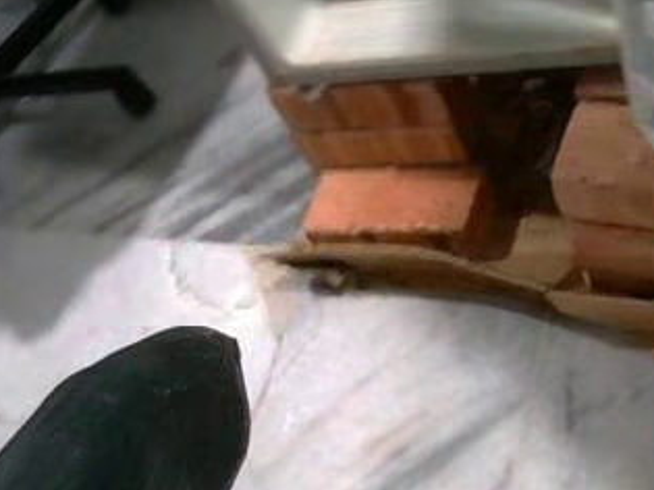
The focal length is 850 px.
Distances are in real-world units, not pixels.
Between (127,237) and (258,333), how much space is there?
30.7 centimetres

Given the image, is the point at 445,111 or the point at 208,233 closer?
the point at 445,111

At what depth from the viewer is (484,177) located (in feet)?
3.14

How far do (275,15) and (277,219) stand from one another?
1.031 ft

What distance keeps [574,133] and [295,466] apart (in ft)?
1.52

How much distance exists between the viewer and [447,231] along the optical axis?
0.93 metres

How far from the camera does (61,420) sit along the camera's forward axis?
7.6 cm

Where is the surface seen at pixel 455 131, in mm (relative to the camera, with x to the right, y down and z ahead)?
(142, -123, 931)

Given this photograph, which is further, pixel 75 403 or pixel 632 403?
pixel 632 403

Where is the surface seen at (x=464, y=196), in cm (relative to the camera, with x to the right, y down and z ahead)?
(15.3, -5.4, 93.9)

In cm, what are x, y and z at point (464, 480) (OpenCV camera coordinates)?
(13.8, 24.0, 83.2)

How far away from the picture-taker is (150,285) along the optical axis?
3.884ft

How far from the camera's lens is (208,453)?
0.304 ft

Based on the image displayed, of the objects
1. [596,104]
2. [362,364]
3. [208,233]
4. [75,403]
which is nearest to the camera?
[75,403]

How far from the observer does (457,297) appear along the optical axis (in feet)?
3.13

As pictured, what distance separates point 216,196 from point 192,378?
45.01 inches

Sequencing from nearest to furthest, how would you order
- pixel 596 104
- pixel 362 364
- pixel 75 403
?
1. pixel 75 403
2. pixel 596 104
3. pixel 362 364

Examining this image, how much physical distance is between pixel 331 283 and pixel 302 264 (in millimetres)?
43

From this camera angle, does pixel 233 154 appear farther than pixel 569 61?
Yes

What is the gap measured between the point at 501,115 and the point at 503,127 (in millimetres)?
16

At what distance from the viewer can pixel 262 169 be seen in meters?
1.21

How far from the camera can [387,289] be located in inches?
39.45

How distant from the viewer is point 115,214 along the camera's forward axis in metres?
1.30
